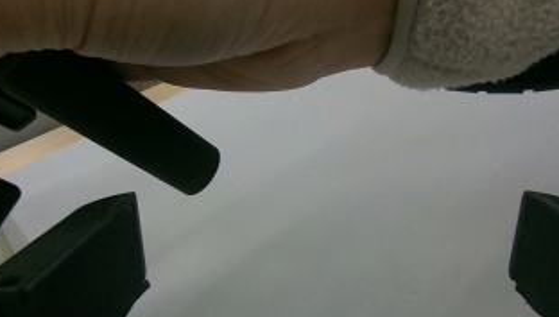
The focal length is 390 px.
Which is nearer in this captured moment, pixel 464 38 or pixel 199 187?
pixel 464 38

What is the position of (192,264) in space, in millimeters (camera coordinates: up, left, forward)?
(-72, 58, 262)

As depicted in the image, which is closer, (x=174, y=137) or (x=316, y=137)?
(x=174, y=137)

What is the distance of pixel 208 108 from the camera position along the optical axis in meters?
0.445

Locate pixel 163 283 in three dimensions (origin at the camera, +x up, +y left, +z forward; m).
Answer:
(-0.081, 0.074, 0.251)

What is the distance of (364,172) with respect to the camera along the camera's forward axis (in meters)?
0.324

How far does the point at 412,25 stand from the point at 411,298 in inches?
7.12

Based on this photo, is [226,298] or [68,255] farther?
[226,298]

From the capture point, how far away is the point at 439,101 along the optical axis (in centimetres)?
41.1

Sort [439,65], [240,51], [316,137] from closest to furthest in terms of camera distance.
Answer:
[240,51], [439,65], [316,137]

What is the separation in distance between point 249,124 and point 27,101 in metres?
0.305

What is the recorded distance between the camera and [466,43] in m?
0.080

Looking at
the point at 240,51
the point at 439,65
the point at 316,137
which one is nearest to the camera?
the point at 240,51

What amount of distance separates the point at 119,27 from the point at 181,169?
89mm

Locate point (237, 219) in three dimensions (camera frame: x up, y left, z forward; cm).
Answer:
(-4.6, 3.1, 29.4)

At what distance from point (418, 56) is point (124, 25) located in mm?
73

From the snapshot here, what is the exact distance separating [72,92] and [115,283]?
5.2 cm

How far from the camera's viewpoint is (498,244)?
0.248 metres

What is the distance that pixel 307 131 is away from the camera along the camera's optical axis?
385 millimetres

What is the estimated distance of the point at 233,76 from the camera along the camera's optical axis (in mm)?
98

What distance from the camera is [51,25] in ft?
0.197

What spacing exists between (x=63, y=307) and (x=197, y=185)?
86 millimetres

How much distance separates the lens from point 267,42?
79mm
